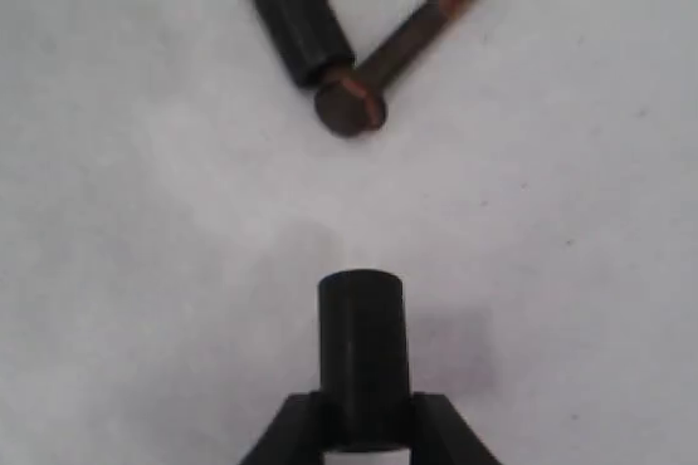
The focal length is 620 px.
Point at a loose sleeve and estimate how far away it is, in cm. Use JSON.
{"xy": [302, 37], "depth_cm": 16.0}
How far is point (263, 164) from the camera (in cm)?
16.5
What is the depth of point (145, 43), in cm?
16.3
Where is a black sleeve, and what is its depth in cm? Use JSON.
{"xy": [364, 351], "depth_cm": 12.1}
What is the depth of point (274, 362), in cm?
15.7
